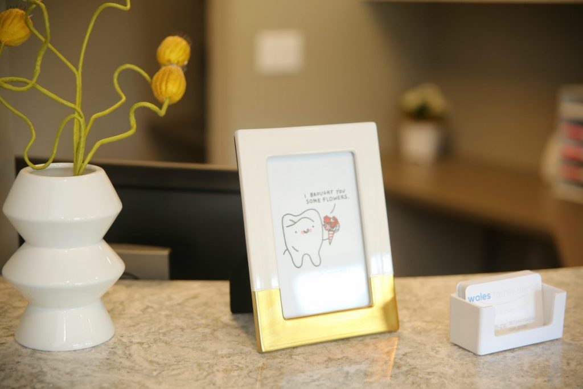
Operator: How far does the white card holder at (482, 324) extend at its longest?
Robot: 10.8 centimetres
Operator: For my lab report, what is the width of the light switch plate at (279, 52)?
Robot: 10.9 centimetres
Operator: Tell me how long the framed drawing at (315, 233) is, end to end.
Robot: 20.3 centimetres
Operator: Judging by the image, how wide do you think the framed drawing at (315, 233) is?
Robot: 13.4 centimetres
